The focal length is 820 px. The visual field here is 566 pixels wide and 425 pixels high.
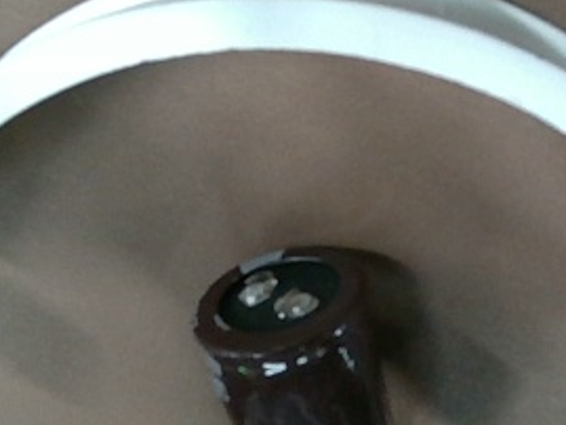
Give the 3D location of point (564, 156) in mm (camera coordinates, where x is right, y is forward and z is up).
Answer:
(47, 130, 9)

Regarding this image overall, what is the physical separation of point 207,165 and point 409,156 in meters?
0.036

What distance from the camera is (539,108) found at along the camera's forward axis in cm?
10.2

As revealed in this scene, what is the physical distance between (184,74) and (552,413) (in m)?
0.097

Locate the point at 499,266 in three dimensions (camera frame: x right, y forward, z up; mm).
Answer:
(39, 144, -10)

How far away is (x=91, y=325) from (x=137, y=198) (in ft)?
0.109

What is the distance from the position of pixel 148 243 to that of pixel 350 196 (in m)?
0.040

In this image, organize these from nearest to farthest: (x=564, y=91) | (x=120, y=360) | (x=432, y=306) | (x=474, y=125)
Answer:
(x=564, y=91)
(x=474, y=125)
(x=432, y=306)
(x=120, y=360)

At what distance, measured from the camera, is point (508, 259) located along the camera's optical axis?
0.143 meters

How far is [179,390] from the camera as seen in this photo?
176 millimetres

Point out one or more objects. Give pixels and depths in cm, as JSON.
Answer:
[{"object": "white curved clamp", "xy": [335, 32], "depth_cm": 10.4}]

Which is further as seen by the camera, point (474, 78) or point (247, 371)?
point (247, 371)

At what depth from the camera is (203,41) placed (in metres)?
0.108

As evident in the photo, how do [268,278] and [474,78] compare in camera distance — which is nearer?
[474,78]

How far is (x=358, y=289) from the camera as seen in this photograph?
0.137m

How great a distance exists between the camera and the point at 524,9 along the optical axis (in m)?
0.120

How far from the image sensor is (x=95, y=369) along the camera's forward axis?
17.8cm

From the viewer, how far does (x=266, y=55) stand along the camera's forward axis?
0.133 metres
